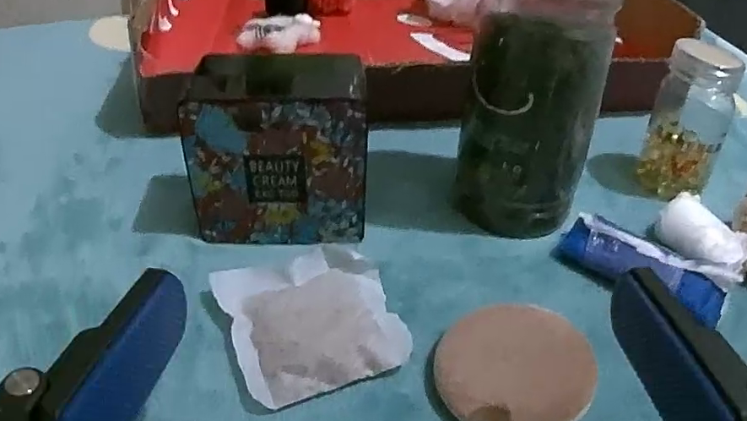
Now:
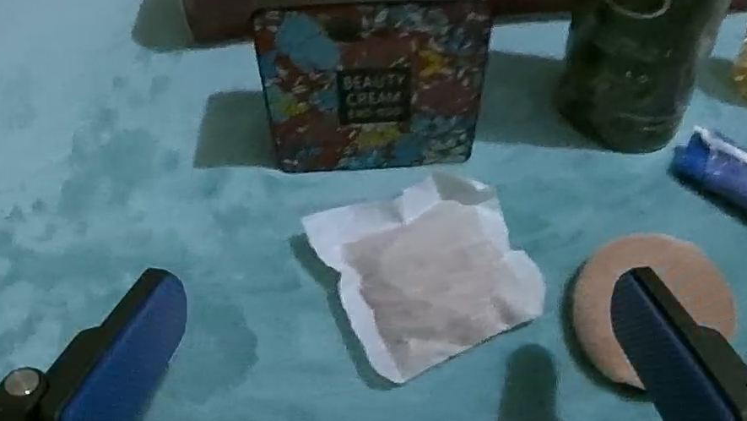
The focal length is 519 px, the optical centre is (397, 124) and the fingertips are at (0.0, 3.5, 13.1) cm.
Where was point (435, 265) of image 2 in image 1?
[310, 316]
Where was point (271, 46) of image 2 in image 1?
[191, 132]
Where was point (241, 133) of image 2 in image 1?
[175, 208]
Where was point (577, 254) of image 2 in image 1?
[448, 319]
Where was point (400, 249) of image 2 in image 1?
[284, 303]
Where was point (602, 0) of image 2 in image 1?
[479, 101]
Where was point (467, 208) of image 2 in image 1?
[348, 276]
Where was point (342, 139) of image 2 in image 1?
[251, 216]
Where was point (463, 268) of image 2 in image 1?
[335, 321]
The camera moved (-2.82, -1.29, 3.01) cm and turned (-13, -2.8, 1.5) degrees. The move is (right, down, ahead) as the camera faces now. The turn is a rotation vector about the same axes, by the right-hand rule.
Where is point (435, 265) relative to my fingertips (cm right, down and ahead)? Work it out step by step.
In image 1: (310, 316)
Lens distortion: small
Without the rotation = (310, 316) rotated by (13, 2.8, -1.5) degrees = (343, 191)
Disparity in x = 343 - 435 = -92 px
Pixels from centre = 343 - 397 = -54 px
Depth = (focal length × move right - pixels from centre × move ahead) / disparity = (519 × (-2.82) - (-54) × 3.01) / (-92) = (-1463.58 - (-162.54)) / (-92) = -1301.04 / (-92) = 14.1 cm
Right of the camera = (x - centre x) × depth / focal length = (435 - 397) × 14.1 / 519 = 1.0 cm
Down from the camera = (y - centre y) × depth / focal length = (265 - 124) × 14.1 / 519 = 3.8 cm
Offset = (right, down, depth) - fingertips = (1.0, 3.8, 14.1) - (0.0, 3.5, 13.1) = (1.0, 0.3, 1.0) cm
Between the fingers? maybe
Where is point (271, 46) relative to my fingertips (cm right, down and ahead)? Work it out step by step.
In image 1: (191, 132)
Lens distortion: too large to triangulate
Estimated depth ≈ 14.1 cm
Right of the camera = (x - centre x) × depth / focal length = (271 - 397) × 14.1 / 519 = -3.4 cm
Down from the camera = (y - centre y) × depth / focal length = (46 - 124) × 14.1 / 519 = -2.1 cm
Offset = (right, down, depth) - fingertips = (-3.4, -2.1, 14.1) - (0.0, 3.5, 13.1) = (-3.4, -5.6, 1.0) cm
Between the fingers? no
